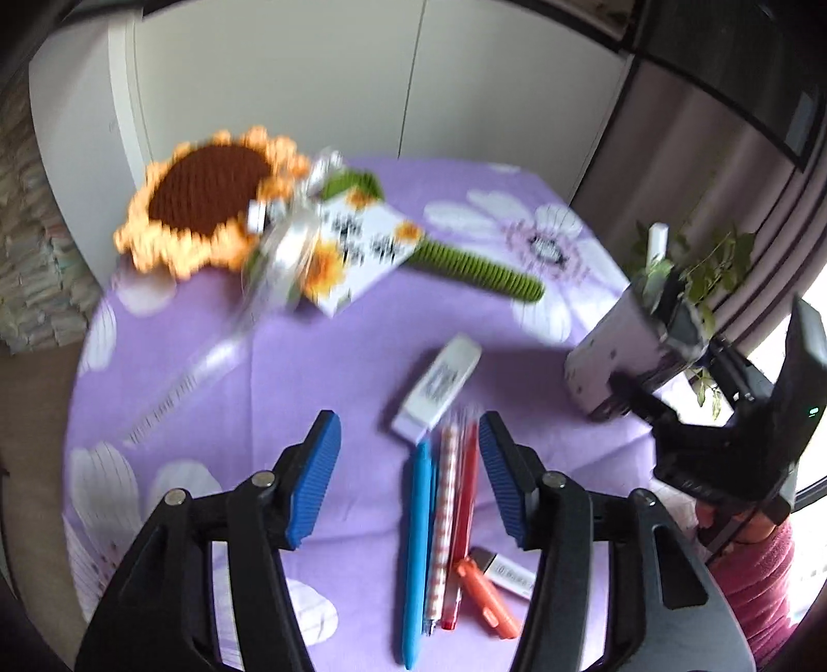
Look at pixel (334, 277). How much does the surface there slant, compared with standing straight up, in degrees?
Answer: about 82°
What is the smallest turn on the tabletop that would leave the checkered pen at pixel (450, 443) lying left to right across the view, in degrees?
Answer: about 84°
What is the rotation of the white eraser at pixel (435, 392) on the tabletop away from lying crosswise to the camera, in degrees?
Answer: about 55°
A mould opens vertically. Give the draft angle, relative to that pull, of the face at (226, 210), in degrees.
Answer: about 38°
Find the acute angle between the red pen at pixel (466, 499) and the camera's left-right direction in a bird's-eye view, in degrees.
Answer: about 83°
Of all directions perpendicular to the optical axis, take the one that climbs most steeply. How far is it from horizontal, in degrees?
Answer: about 36°
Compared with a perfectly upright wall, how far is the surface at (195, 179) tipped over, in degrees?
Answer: about 61°
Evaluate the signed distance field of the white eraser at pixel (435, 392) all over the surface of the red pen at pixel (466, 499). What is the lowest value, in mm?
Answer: about 15 mm
